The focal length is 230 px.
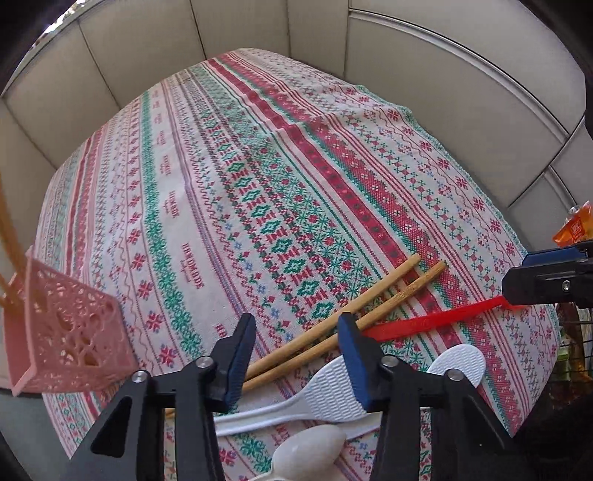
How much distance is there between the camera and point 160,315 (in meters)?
0.151

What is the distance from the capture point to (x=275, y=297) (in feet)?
0.504

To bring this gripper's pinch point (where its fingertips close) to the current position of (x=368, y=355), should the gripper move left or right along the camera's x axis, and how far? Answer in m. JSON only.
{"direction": "right", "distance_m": 0.028}

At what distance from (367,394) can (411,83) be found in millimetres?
770

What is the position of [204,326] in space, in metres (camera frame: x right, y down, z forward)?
(-0.066, 0.047, 0.147)

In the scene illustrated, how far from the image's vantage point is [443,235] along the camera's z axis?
0.546ft

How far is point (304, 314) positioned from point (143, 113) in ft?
1.413

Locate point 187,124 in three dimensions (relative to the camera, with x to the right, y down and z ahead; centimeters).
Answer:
(-14.7, -18.1, 24.0)

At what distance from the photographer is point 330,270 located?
16.0cm

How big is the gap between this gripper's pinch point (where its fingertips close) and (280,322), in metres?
0.022

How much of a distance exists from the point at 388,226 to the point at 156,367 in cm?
21.2

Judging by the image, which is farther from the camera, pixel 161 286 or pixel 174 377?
pixel 161 286

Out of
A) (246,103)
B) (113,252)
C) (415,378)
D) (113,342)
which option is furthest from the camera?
(246,103)

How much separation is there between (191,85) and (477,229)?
1.597 feet

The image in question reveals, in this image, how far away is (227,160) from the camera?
193 millimetres

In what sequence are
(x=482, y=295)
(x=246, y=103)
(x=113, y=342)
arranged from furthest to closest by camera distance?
1. (x=246, y=103)
2. (x=482, y=295)
3. (x=113, y=342)

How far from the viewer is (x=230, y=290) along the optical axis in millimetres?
157

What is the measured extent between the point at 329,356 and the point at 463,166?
699 millimetres

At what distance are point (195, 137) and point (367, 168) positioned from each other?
20.2cm

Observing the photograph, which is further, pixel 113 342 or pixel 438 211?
pixel 438 211

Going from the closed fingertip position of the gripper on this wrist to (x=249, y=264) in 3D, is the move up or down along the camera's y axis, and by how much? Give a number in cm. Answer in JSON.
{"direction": "up", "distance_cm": 3.2}

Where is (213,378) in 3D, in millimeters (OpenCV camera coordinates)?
(-30, 42, 70)

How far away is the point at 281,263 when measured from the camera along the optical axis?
16.2 cm

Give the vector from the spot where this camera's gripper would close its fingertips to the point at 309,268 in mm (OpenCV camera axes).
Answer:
(8, -29, 30)

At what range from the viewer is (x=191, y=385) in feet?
0.203

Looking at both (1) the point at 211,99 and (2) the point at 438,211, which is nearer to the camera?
(2) the point at 438,211

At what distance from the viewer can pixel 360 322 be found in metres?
0.141
